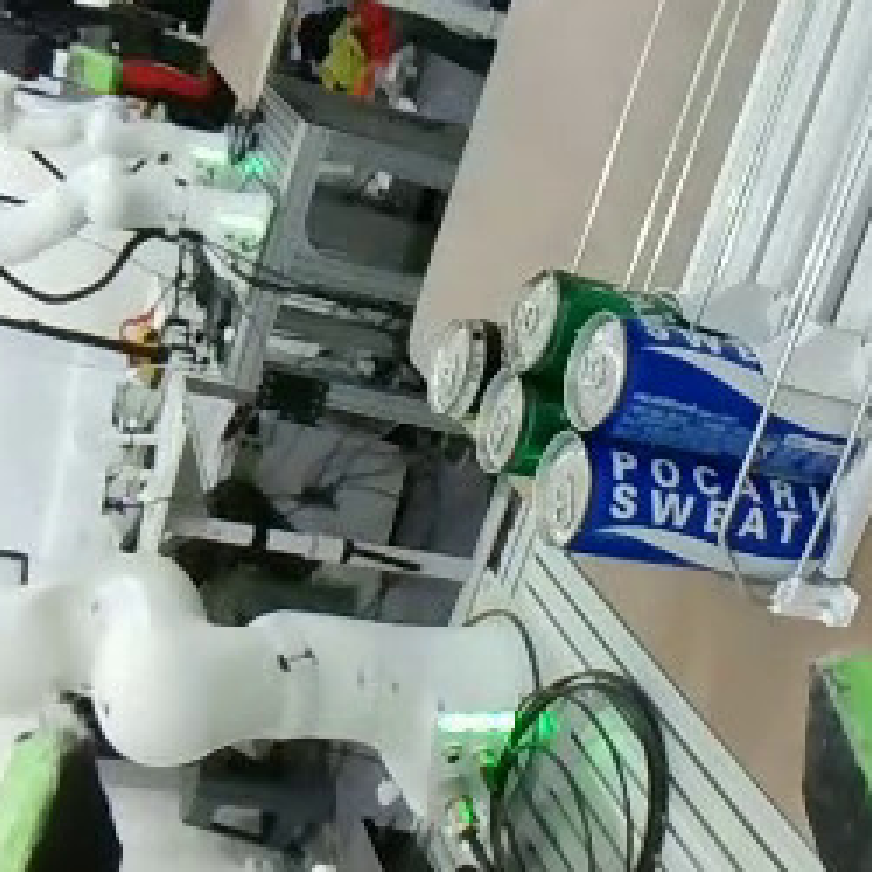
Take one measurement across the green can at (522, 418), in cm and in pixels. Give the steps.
Physical size ~ 4.7 cm
Opposite edges: (497, 471), (540, 383)
Size in pixels = sqrt((540 - 497)**2 + (471 - 383)**2) = 98 px
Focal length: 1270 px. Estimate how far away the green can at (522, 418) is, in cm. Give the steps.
Distance from the camera = focal length * physical size / size in pixels = 1270 * 4.7 / 98 = 60.9 cm
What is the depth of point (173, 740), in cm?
96.6
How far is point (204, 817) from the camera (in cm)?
385.3
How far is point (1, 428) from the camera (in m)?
2.977
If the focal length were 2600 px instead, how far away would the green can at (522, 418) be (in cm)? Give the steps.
Distance from the camera = focal length * physical size / size in pixels = 2600 * 4.7 / 98 = 124.7 cm
